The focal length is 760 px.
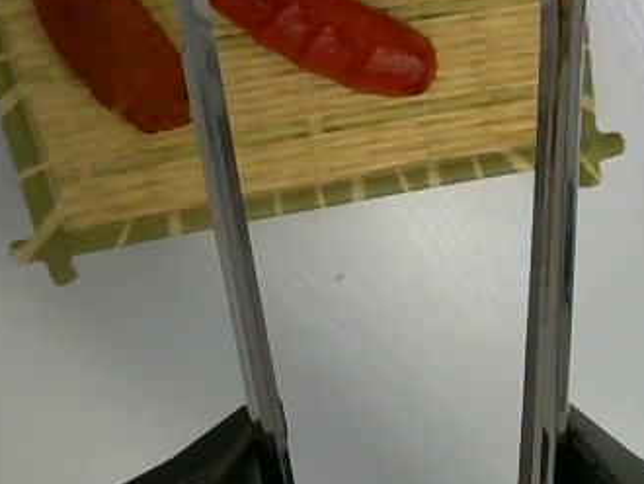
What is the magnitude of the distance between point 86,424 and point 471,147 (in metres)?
0.196

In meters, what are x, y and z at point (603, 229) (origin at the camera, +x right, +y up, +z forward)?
(0.121, 0.006, 0.319)

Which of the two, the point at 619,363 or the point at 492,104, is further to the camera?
the point at 619,363

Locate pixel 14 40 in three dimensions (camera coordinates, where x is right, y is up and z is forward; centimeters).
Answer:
(-10.2, 6.7, 27.4)

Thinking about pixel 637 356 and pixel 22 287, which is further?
pixel 637 356

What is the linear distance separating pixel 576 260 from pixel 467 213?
2.16 inches

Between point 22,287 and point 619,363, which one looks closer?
point 22,287

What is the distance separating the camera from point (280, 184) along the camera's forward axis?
0.295 m

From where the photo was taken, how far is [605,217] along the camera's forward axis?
31.7cm

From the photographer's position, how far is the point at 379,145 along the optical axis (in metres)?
0.294

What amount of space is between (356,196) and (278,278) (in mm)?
48

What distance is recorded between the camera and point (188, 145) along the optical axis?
0.289 meters

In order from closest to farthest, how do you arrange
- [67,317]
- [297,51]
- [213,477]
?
[213,477], [297,51], [67,317]

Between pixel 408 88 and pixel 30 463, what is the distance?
223 millimetres

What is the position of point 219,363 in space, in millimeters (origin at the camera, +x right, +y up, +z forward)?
(-43, -52, 324)

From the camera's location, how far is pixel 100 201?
0.284 meters

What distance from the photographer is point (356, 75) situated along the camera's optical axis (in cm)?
26.3

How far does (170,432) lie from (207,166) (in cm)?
12.0

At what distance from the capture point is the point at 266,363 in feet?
1.060

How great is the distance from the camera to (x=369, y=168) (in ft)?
0.969

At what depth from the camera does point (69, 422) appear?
1.072 ft

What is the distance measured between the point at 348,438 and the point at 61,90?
18.3 centimetres

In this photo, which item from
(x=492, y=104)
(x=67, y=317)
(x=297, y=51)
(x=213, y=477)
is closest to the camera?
(x=213, y=477)
